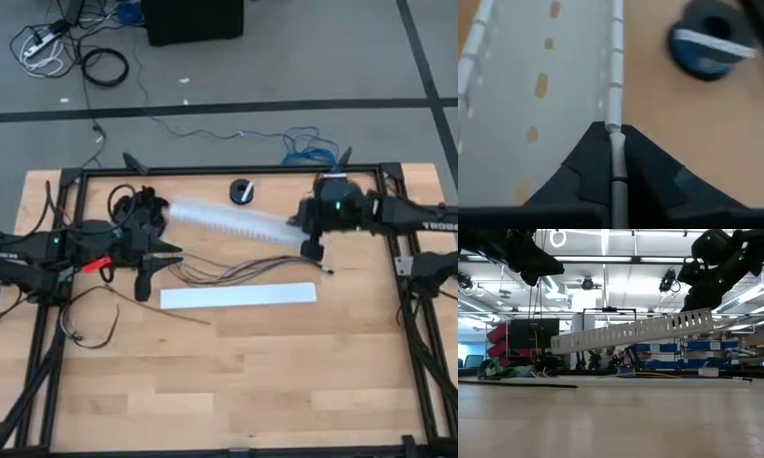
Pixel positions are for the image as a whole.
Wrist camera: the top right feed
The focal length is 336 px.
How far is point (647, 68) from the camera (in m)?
0.291
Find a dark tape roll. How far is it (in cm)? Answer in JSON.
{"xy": [708, 48], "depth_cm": 27.3}
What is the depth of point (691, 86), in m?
0.291
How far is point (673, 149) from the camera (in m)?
0.258
